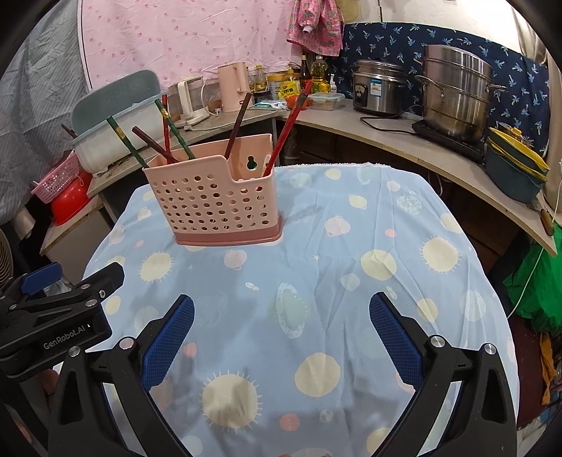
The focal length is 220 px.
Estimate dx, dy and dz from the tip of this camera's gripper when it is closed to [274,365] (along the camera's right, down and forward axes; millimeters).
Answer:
(-10, 99, 70)

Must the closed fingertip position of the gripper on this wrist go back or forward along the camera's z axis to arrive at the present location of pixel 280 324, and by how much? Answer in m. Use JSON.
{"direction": "forward", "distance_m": 0.105}

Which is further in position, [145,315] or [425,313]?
[145,315]

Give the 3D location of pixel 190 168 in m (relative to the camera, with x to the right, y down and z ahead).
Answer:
(-0.114, -0.085, 0.246)

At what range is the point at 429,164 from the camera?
45.2 cm

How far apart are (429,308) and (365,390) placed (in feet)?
0.42

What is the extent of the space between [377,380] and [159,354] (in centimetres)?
20.6

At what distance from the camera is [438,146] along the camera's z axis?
0.55m

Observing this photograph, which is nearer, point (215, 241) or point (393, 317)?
point (393, 317)

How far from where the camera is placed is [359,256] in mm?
289

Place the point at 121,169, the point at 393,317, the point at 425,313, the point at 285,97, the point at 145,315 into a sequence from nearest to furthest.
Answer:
the point at 393,317
the point at 425,313
the point at 145,315
the point at 121,169
the point at 285,97

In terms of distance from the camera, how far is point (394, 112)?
757 millimetres

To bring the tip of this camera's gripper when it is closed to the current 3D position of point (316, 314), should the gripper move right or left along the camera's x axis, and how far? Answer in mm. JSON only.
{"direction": "right", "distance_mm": 38}

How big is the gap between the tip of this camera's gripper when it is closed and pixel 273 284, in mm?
148

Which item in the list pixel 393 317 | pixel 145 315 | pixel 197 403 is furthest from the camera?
pixel 145 315

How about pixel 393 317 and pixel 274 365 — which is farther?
pixel 274 365

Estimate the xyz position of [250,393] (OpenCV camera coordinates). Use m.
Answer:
(-0.033, 0.159, 0.178)

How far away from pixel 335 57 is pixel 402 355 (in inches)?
59.45

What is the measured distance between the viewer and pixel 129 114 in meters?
0.51

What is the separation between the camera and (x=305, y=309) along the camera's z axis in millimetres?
245

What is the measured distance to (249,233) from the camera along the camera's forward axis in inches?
12.81

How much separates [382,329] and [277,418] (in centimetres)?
16.0

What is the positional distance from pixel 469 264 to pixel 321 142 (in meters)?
0.79

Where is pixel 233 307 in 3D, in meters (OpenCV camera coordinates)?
(-0.060, 0.087, 0.255)

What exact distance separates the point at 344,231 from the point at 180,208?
0.826 ft

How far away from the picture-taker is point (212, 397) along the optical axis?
0.17 meters

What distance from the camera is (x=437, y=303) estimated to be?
216mm
